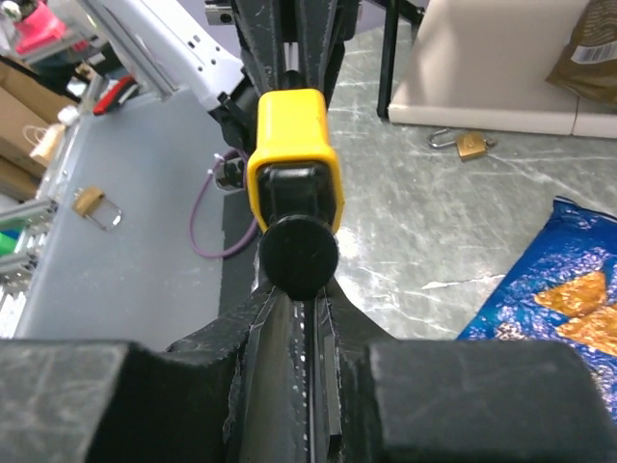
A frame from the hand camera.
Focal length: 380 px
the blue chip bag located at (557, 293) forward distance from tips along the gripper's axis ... 0.098 m
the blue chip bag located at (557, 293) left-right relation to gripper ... right
